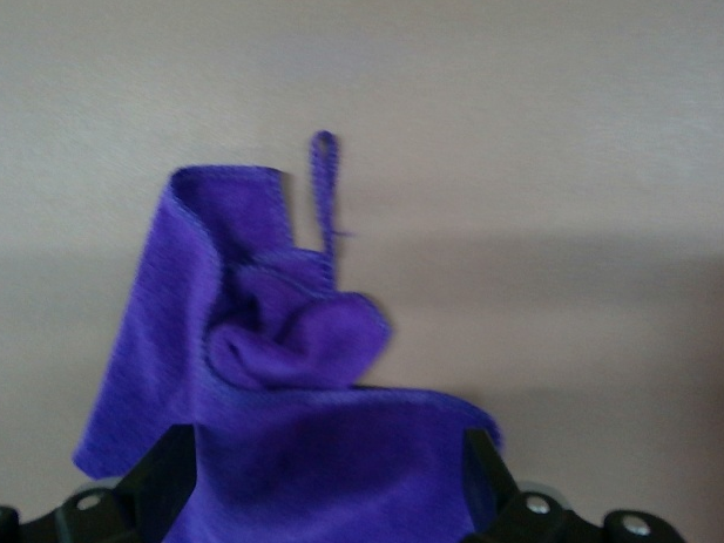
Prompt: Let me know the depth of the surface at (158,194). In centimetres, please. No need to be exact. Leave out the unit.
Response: 19

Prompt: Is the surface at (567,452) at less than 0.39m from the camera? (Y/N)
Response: Y.

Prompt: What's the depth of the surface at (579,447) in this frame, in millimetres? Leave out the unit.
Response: 198

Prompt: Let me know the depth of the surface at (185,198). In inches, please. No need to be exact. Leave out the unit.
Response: 7

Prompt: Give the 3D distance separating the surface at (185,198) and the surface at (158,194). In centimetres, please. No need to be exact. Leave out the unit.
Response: 2

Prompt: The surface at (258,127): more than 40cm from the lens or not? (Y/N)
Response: N.

